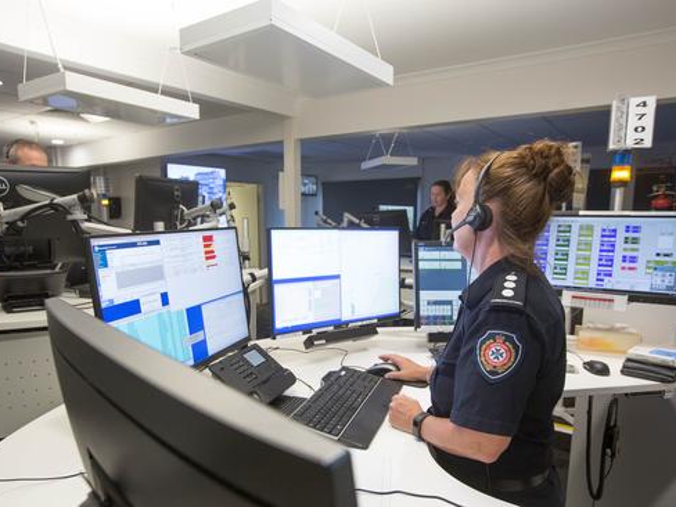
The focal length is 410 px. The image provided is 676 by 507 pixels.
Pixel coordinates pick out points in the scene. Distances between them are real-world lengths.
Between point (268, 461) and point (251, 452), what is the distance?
14 millimetres

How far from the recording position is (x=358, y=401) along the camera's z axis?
1137 millimetres

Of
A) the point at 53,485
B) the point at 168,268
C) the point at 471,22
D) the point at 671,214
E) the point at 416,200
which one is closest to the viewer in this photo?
the point at 53,485

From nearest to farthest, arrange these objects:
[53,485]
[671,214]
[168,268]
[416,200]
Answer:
[53,485]
[168,268]
[671,214]
[416,200]

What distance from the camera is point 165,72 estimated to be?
10.5ft

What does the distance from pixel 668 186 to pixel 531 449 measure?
428cm

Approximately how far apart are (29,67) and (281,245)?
326 cm

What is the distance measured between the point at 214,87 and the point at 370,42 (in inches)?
56.8

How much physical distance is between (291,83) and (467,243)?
112 centimetres

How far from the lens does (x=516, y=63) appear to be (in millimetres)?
3333

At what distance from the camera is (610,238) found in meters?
1.71

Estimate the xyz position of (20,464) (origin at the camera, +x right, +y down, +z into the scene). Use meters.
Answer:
(-0.66, 0.44, 0.83)

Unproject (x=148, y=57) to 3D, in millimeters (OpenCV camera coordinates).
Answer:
(-1457, -1506, 3104)

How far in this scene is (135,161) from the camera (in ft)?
19.8

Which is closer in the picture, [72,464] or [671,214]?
[72,464]

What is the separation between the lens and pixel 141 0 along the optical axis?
2.47 meters

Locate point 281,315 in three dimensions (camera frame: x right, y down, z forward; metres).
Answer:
(-0.20, 0.22, 1.44)

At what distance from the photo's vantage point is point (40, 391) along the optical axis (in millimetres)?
1555

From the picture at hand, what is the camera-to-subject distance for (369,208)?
913 cm

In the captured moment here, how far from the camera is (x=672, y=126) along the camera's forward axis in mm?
5659

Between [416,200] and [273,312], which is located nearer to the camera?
[273,312]

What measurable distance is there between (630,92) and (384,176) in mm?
6005
